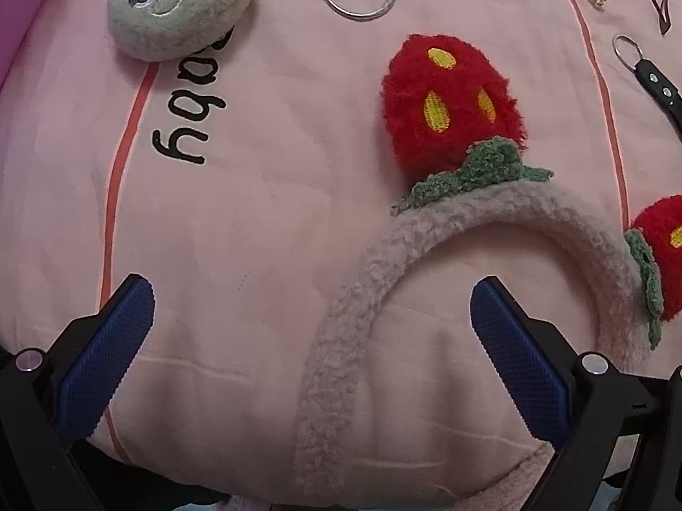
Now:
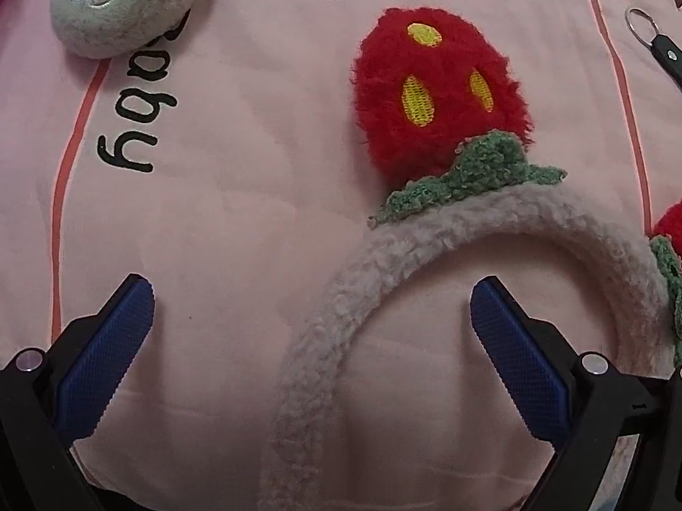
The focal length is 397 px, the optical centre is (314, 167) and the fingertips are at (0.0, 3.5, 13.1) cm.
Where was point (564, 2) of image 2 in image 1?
[558, 29]
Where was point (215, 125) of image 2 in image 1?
[260, 125]
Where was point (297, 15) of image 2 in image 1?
[330, 33]
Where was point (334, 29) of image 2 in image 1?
[362, 48]
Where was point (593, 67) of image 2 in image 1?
[582, 87]
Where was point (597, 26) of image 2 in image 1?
[586, 51]
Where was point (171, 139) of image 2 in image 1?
[221, 136]
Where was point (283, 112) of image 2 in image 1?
[319, 116]
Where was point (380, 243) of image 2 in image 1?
[406, 223]
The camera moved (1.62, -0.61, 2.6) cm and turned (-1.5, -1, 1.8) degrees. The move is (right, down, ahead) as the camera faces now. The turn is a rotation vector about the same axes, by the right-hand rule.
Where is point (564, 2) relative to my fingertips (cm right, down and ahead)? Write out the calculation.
In image 1: (558, 29)
Lens distortion: too large to triangulate
Depth ≈ 16.1 cm
Right of the camera ≈ 12.8 cm
Down from the camera ≈ -8.5 cm
Offset = (right, down, depth) - fingertips = (12.8, -8.5, 16.1) - (0.0, 3.5, 13.1) = (12.8, -12.0, 3.0) cm
Would the fingertips close on that exact spot? no
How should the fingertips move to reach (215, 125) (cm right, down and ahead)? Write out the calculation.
In image 1: (260, 125)
Lens distortion: small
Corrected for the turn = (260, 125) rotated by (1.5, 1, -1.8) degrees = (265, 116)
Shift in x = 265 - 215 = 50 px
Pixels from centre = 265 - 314 = -49 px
Depth = (focal length × move right - pixels from centre × move ahead) / shift = (397 × 1.62 - (-49) × 2.6) / 50 = (643.14 - (-127.4)) / 50 = 770.54 / 50 = 15.4 cm
Right of the camera = (x - centre x) × depth / focal length = (215 - 314) × 15.4 / 397 = -3.8 cm
Down from the camera = (y - centre y) × depth / focal length = (125 - 167) × 15.4 / 397 = -1.6 cm
Offset = (right, down, depth) - fingertips = (-3.8, -1.6, 15.4) - (0.0, 3.5, 13.1) = (-3.8, -5.1, 2.3) cm
Would the fingertips close on that exact spot? no
